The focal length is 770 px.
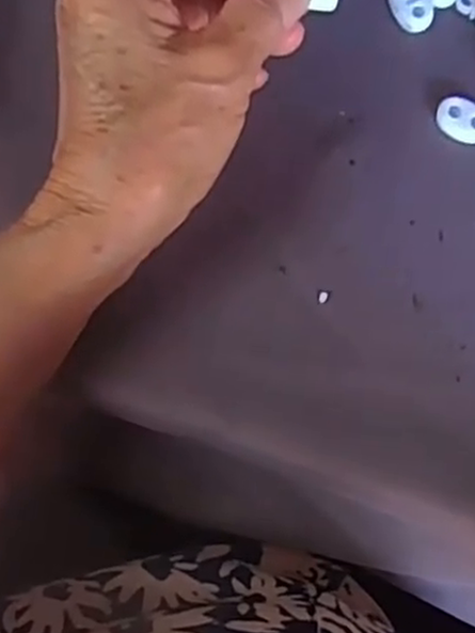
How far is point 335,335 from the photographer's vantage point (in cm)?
31.2

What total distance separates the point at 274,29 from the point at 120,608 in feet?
0.786

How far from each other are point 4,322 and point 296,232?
0.402 ft

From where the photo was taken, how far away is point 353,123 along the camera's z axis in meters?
0.327

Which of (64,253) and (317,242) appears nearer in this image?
(64,253)

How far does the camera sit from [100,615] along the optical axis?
0.326 m

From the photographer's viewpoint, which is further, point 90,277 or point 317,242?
point 317,242

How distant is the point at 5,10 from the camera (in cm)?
32.0

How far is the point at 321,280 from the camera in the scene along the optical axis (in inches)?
12.36

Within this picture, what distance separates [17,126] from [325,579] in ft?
0.834

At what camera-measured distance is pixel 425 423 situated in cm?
31.3

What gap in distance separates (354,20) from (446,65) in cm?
4.2

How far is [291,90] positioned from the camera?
327 millimetres

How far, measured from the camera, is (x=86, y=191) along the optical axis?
25.4cm

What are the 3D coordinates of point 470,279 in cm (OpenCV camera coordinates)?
(9.6, -1.4, 32.2)

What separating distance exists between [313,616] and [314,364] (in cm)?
10.8

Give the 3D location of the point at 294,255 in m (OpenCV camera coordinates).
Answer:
(0.023, -0.023, 0.314)

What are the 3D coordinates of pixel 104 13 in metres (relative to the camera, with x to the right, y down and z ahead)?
(-0.041, -0.090, 0.252)

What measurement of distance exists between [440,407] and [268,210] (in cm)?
10.6

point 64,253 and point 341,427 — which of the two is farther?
point 341,427

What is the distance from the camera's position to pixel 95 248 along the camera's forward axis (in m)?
0.252
